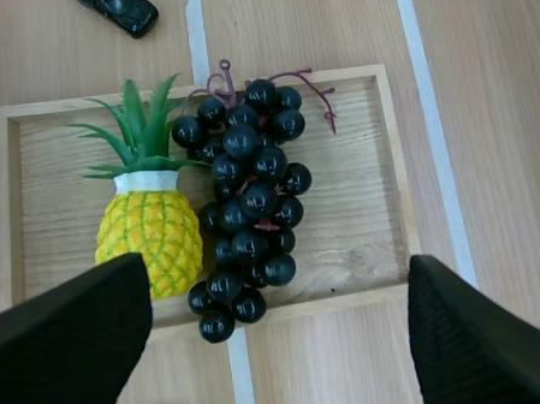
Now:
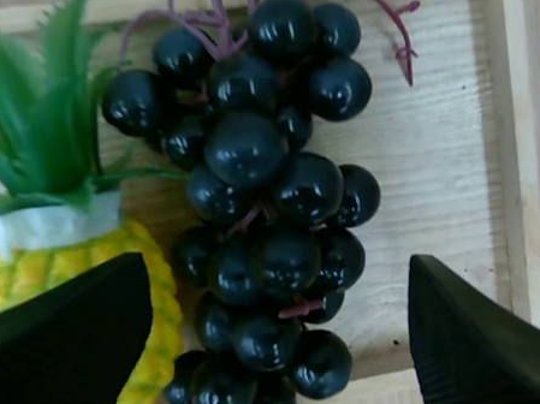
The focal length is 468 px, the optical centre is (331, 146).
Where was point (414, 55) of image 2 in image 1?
[334, 116]
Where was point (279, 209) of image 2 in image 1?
[257, 174]
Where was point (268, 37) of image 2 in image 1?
[254, 98]
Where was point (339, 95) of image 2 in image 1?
[288, 124]
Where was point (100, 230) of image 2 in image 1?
[168, 188]
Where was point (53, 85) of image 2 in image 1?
[154, 117]
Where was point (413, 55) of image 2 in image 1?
[334, 116]
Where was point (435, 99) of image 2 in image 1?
[349, 141]
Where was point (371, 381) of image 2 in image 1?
[314, 304]
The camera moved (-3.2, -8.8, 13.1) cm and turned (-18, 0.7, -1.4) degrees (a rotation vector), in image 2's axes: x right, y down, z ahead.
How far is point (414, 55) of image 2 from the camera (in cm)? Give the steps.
Match in image 1: (334, 116)
Lens distortion: small
Corrected for the turn = (334, 116) rotated by (18, -0.7, 1.4) degrees = (331, -40)
Shift in y = -40 - 55 = -95 px
Pixels from centre = -40 - 146 = -186 px
Depth = (focal length · move down - pixels from centre · move ahead) / shift = (468 · (-8.8) - (-186) · 13.1) / (-95) = (-4118.4 - (-2436.6)) / (-95) = -1681.8 / (-95) = 17.7 cm
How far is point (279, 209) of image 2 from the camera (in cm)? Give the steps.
Match in image 1: (257, 174)
Lens distortion: small
Corrected for the turn = (257, 174) rotated by (18, -0.7, 1.4) degrees = (250, 22)
Shift in y = 22 - 209 = -187 px
Pixels from centre = 22 - 146 = -124 px
Depth = (focal length · move down - pixels from centre · move ahead) / shift = (468 · (-8.8) - (-124) · 13.1) / (-187) = (-4118.4 - (-1624.4)) / (-187) = -2494 / (-187) = 13.3 cm
